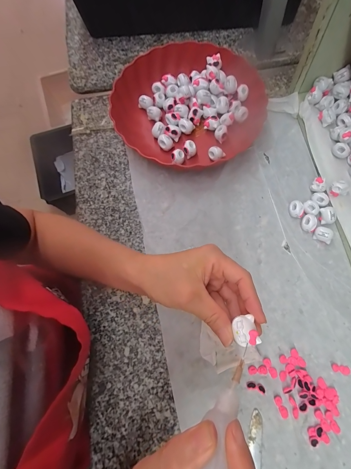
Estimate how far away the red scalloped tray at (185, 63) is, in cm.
39.0
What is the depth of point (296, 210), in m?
0.344
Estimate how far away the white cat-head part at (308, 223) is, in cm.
34.7
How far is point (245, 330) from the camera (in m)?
0.194
